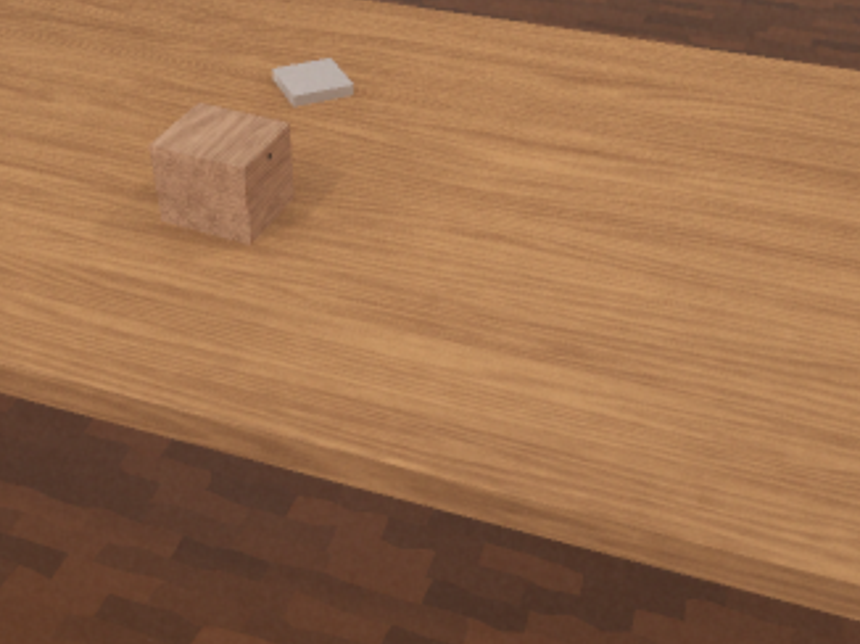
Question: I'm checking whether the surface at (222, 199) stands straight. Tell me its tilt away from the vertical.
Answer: 0 degrees

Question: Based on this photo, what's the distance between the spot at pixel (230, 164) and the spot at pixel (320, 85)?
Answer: 21.5 cm

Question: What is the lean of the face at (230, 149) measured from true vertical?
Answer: 89 degrees

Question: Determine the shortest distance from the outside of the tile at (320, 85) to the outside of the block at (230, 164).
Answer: 11.8 cm

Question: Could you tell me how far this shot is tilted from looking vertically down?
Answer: 51 degrees

